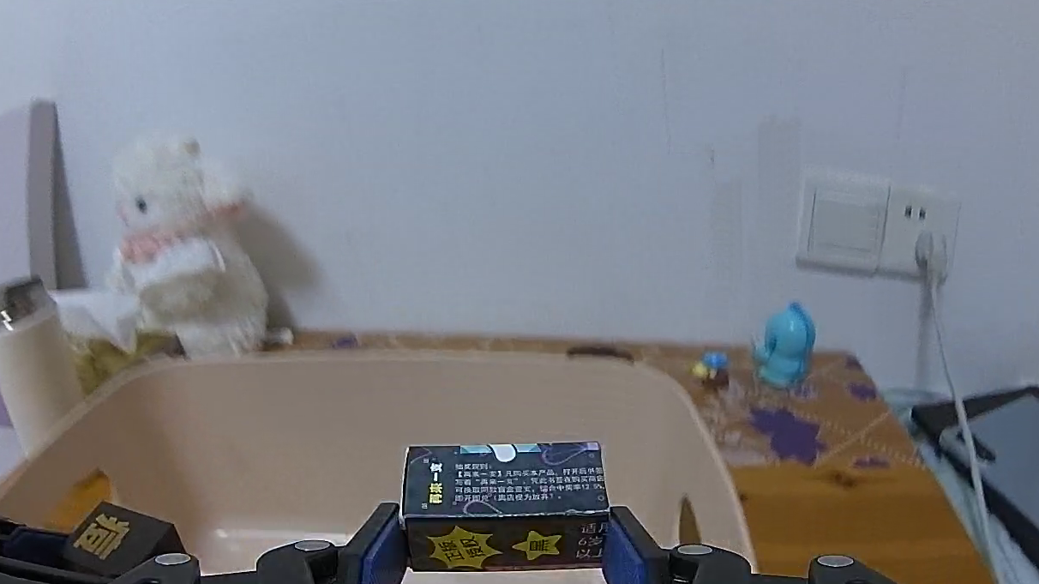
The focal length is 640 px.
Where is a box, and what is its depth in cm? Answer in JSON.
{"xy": [478, 508], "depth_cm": 13.1}
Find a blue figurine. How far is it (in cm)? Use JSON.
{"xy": [783, 349], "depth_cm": 50.5}
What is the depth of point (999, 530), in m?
0.41
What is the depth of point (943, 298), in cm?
54.1
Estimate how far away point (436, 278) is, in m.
0.60
